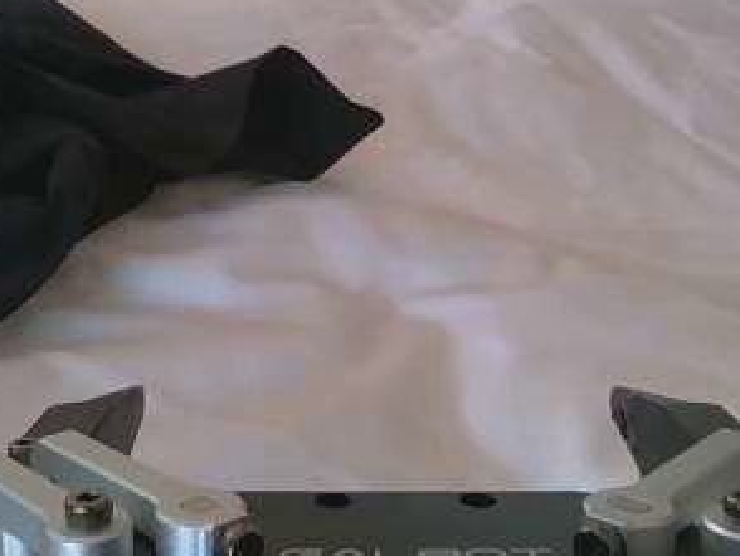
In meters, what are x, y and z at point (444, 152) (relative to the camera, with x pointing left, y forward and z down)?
(-0.042, 0.556, -0.072)

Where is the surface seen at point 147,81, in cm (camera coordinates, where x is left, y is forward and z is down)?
(11.0, 47.7, -9.7)

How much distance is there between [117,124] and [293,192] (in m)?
0.091

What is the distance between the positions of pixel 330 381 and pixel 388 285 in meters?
0.067

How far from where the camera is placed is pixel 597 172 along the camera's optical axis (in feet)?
1.912

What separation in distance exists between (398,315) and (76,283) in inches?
4.55

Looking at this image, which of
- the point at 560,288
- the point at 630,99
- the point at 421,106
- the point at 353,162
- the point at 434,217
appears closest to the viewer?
the point at 560,288

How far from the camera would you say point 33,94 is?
0.383 meters

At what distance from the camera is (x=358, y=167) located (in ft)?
1.684

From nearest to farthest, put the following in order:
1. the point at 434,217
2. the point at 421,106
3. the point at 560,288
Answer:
the point at 560,288
the point at 434,217
the point at 421,106

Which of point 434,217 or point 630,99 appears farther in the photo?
point 630,99

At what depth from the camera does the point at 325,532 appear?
0.133 m

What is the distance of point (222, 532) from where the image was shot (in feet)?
0.402

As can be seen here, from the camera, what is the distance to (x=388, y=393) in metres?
0.323

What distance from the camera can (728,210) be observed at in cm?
57.2

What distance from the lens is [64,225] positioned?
12.74 inches

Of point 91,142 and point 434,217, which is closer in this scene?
point 91,142

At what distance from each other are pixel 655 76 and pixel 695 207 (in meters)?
0.225

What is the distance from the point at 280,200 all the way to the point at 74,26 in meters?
0.170

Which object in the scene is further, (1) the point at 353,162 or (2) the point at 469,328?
(1) the point at 353,162

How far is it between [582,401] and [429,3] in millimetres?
541

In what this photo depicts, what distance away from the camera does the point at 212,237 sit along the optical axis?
388 millimetres

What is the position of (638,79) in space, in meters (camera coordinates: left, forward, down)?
(-0.203, 0.743, -0.151)
